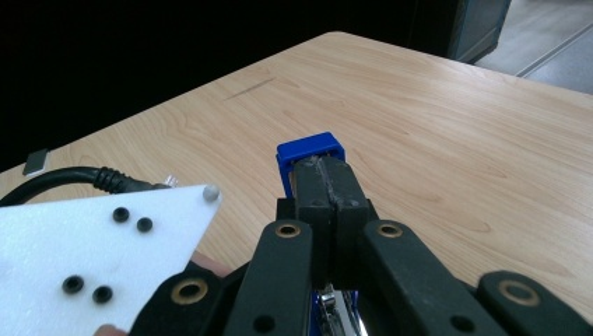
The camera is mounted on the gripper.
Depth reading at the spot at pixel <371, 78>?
I'd say 42 cm.
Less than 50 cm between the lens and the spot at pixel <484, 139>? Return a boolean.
True
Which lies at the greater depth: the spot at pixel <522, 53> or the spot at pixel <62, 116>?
The spot at pixel <522, 53> is the farther one.
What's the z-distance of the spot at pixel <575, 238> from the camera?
21 cm or so.
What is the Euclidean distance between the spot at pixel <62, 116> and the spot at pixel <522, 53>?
They're about 212 cm apart.
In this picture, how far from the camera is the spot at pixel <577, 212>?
Close to 23 cm.
